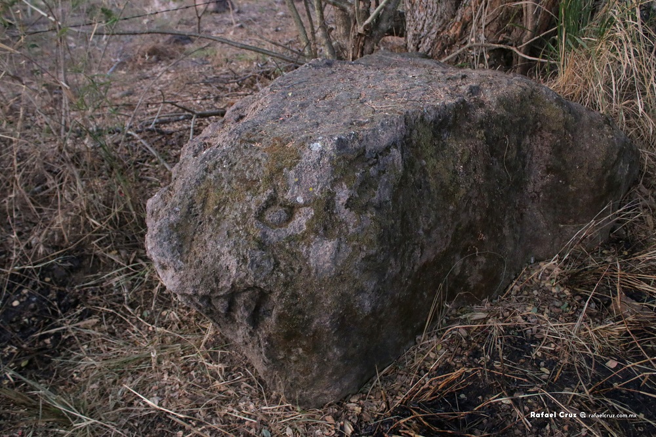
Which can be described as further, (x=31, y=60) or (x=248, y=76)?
(x=248, y=76)

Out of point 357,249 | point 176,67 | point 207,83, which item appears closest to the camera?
point 357,249

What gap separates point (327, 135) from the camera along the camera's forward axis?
1589mm

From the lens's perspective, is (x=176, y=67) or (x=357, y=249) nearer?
(x=357, y=249)

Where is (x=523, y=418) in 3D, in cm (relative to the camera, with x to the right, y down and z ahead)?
(63, 64, 158)

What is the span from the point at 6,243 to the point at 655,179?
3.24m

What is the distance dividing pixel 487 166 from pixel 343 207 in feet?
2.20

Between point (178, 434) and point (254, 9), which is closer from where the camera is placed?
point (178, 434)

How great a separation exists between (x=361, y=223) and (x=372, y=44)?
1.91 m

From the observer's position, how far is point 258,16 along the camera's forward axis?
5.31 metres

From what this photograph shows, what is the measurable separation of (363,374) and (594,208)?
127 centimetres

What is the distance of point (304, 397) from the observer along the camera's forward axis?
1704mm

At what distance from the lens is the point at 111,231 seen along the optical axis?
2.51 meters

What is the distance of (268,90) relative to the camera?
2.03 meters

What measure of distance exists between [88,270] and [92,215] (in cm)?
28

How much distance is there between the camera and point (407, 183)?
1.63m

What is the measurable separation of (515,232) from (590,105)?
998 mm

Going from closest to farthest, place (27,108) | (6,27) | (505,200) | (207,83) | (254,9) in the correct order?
(505,200), (6,27), (27,108), (207,83), (254,9)

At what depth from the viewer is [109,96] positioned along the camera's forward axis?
3.68 metres

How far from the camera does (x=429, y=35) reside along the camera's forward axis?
294cm

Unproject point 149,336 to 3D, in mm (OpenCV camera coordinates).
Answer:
(-781, 516, 2160)

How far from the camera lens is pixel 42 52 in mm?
2848

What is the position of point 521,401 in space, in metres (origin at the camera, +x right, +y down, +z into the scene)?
(0.64, 0.61, 1.63)
